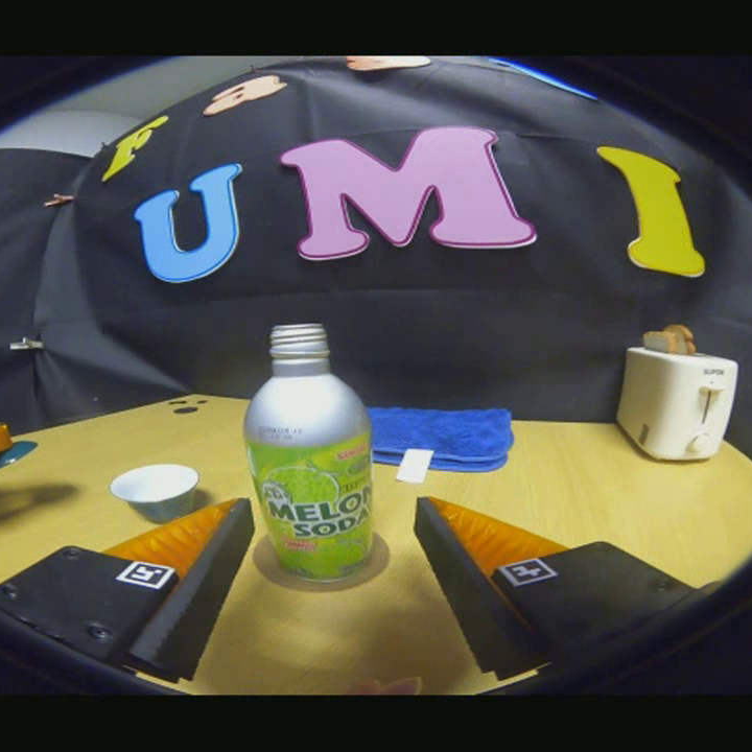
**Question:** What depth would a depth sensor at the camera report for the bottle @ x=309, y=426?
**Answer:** It's 13.1 centimetres away.

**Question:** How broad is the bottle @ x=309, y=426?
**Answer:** I'd estimate 5.7 centimetres.

